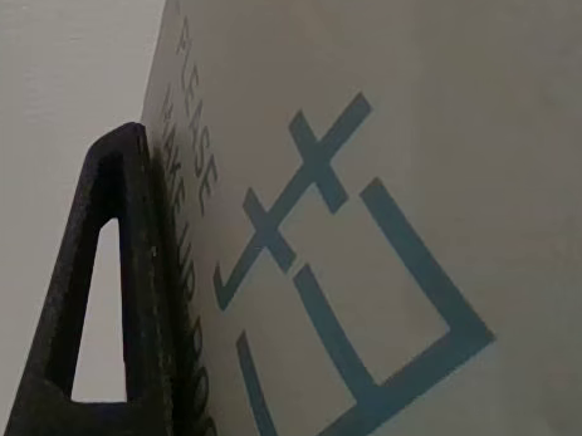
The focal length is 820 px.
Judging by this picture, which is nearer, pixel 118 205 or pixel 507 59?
pixel 507 59

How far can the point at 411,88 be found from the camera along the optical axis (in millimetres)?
65

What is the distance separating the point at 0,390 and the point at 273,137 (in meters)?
0.23

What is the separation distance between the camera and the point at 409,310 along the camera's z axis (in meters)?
0.07

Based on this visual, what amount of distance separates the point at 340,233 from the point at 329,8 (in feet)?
0.07

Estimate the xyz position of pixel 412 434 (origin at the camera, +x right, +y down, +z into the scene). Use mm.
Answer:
(9, 16, 65)

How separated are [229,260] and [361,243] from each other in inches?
0.94

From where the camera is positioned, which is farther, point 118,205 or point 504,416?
point 118,205

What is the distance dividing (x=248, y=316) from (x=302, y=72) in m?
0.03

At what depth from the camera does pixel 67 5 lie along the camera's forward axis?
0.601ft

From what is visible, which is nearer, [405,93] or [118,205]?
[405,93]

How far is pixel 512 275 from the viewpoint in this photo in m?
0.06

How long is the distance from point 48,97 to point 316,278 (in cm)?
14.4

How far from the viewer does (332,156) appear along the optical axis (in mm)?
73

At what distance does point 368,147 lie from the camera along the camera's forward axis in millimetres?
69

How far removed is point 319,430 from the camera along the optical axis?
7.3 centimetres

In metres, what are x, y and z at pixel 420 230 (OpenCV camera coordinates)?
(0.009, 0.001, 0.064)

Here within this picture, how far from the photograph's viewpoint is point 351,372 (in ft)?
0.23

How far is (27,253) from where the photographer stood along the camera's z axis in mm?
234

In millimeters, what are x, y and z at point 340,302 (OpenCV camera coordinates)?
(4, 7, 72)

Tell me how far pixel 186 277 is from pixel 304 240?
0.091 ft
